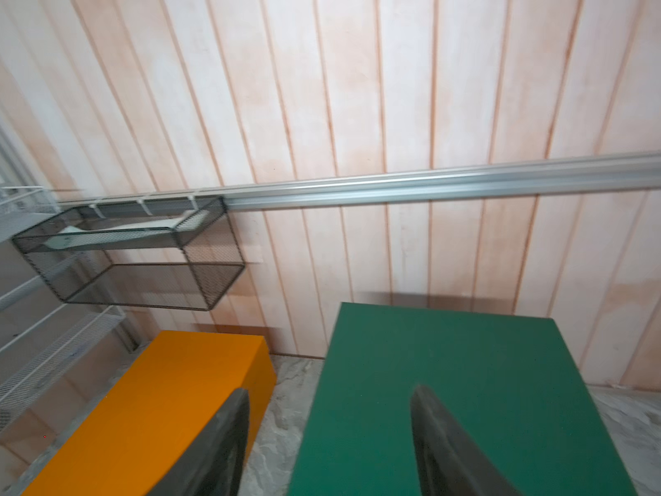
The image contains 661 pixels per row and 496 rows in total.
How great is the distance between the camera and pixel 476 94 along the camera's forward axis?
345mm

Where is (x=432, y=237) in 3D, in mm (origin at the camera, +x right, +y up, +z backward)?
(169, 16, -456)

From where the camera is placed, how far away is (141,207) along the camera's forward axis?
504 millimetres

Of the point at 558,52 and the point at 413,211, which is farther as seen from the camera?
the point at 413,211

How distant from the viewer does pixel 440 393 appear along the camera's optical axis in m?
0.28

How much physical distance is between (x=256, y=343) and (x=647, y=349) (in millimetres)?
668

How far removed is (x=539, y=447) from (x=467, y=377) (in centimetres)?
7.1

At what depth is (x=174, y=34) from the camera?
404 mm

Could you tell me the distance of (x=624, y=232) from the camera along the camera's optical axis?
379 millimetres

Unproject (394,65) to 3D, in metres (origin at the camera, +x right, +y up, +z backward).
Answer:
(0.083, 0.220, -0.356)

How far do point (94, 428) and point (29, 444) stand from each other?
0.27m

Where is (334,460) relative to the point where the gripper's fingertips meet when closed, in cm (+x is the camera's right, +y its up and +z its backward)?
(0.2, -12.5, -15.1)

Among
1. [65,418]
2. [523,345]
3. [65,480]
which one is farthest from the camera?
[65,418]

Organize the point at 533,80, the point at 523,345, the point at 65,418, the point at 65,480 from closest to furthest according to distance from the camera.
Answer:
the point at 523,345 → the point at 533,80 → the point at 65,480 → the point at 65,418

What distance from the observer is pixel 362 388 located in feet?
0.97

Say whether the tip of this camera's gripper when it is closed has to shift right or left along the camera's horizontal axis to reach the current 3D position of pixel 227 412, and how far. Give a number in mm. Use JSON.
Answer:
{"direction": "left", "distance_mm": 29}

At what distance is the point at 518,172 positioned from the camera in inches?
13.55

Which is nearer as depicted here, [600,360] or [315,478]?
[315,478]

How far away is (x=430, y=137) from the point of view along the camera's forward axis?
0.39m

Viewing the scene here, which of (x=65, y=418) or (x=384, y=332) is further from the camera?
(x=65, y=418)

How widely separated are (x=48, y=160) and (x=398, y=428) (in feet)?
2.57

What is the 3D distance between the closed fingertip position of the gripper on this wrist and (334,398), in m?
0.22

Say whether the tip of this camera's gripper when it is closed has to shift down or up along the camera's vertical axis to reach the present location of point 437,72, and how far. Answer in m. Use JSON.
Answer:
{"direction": "up", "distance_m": 0.257}

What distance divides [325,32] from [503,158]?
0.28 metres

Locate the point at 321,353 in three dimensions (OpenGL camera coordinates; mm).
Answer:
(-21, -232, -656)

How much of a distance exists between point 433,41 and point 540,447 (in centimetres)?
40.4

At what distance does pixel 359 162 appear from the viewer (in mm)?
427
